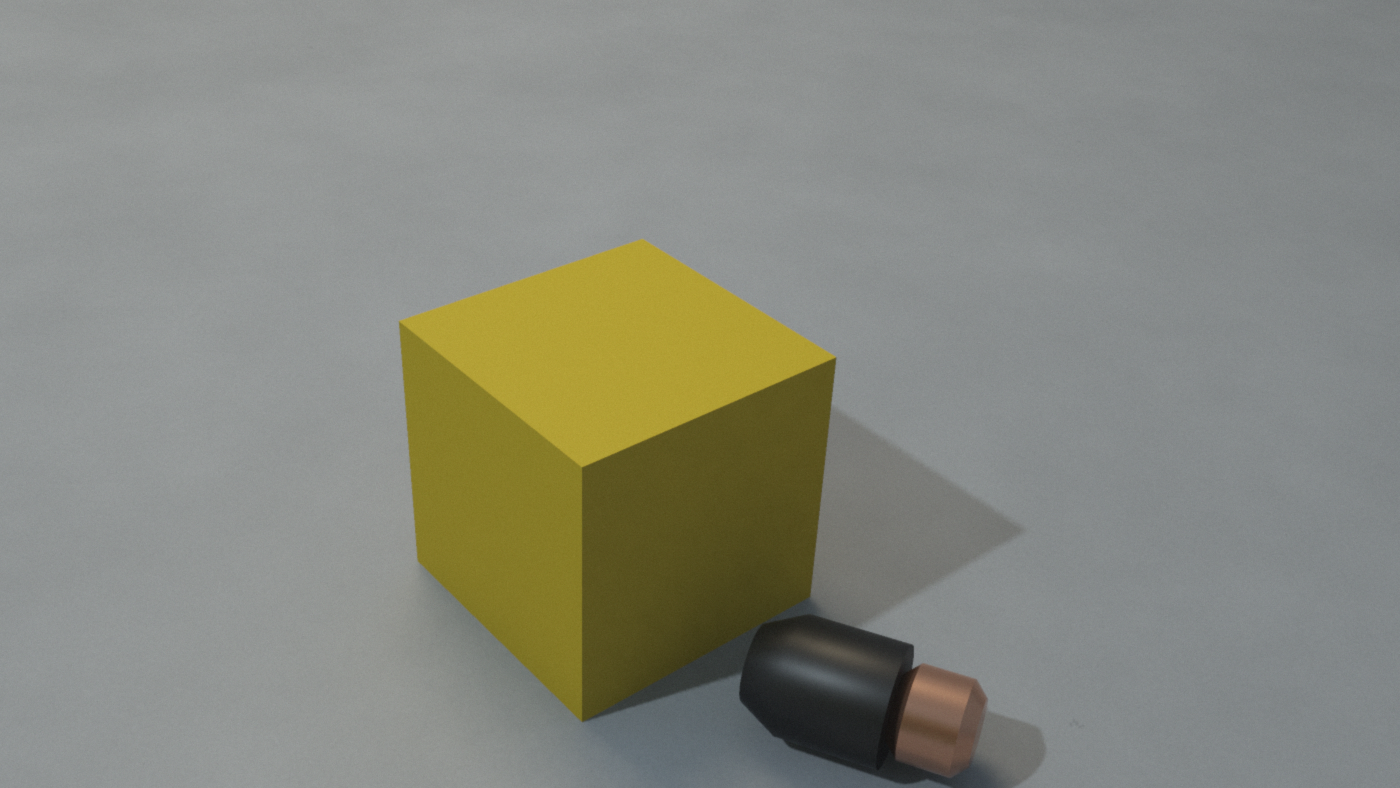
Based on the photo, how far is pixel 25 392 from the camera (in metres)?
0.332

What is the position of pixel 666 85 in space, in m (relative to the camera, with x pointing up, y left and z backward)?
(0.104, 0.011, -0.501)

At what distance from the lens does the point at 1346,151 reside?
18.85 inches

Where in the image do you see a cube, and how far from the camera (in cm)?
(615,466), 23.1 cm

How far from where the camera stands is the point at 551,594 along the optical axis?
0.248 meters

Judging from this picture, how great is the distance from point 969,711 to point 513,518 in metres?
0.081

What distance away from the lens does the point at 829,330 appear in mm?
370

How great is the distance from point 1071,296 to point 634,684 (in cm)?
18.6

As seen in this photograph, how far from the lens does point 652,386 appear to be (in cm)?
24.5

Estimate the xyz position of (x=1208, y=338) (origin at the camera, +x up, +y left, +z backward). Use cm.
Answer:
(1.4, -12.8, -37.4)

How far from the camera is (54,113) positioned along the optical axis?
0.460m

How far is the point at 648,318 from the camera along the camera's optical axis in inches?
10.38

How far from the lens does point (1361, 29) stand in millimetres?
581

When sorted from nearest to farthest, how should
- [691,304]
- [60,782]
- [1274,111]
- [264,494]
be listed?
[60,782] < [691,304] < [264,494] < [1274,111]

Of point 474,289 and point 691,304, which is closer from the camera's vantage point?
point 691,304

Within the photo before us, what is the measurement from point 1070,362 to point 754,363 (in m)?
0.136

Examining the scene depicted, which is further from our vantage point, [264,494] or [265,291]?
[265,291]
